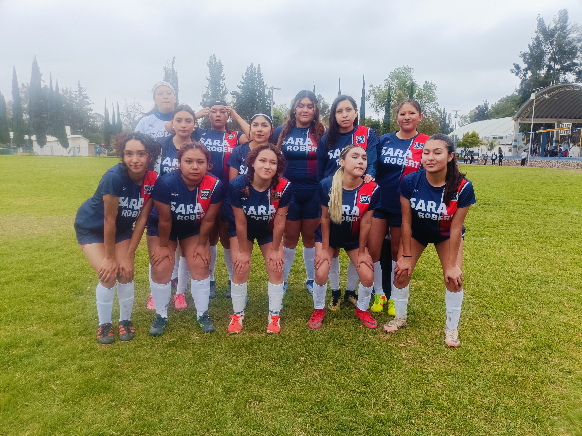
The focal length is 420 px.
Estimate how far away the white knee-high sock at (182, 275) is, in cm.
336.4
